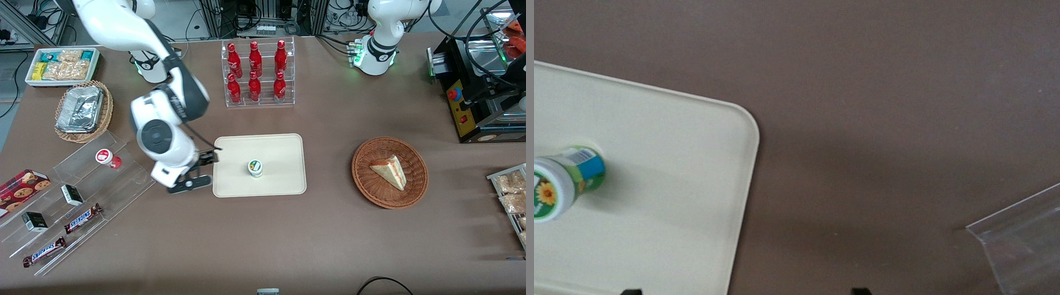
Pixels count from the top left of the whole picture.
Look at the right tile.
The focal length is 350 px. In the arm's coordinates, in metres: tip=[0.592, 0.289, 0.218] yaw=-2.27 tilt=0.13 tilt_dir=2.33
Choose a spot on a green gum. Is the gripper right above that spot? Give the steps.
Green gum: pixel (547, 184)
Going straight down, the gripper lands at: (765, 166)
Gap right in the picture ≈ -0.180 m
Gap up in the picture ≈ 0.008 m, ignoring height (the point only appears below the landing spot because of the viewpoint)
Picture right, in the arm's axes = (cos(yaw), sin(yaw)) = (cos(-2.27), sin(-2.27)) = (-0.644, -0.765)
Picture up, in the arm's axes = (-sin(yaw), cos(yaw)) = (0.765, -0.644)
Move = gap right · picture right + gap up · picture up = -0.180 · (-0.644, -0.765) + 0.008 · (0.765, -0.644) = (0.122, 0.133) m
Goal = tip + move = (0.592, 0.289) + (0.122, 0.133) = (0.714, 0.422) m
Length of the move = √(0.122² + 0.133²) = 0.180 m
Lined up (within 0.02 m)? 0.180 ≥ 0.02, so no
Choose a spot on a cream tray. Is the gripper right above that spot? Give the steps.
Cream tray: pixel (676, 159)
Going straight down, the gripper lands at: (765, 166)
Gap right in the picture ≈ -0.094 m
Gap up in the picture ≈ 0.009 m
Picture right, in the arm's axes = (cos(yaw), sin(yaw)) = (cos(-2.27), sin(-2.27)) = (-0.644, -0.765)
Picture up, in the arm's axes = (-sin(yaw), cos(yaw)) = (0.765, -0.644)
Move = gap right · picture right + gap up · picture up = -0.094 · (-0.644, -0.765) + 0.009 · (0.765, -0.644) = (0.067, 0.066) m
Goal = tip + move = (0.592, 0.289) + (0.067, 0.066) = (0.659, 0.355) m
Length of the move = √(0.067² + 0.066²) = 0.094 m
Lined up (within 0.02 m)? 0.094 ≥ 0.02, so no
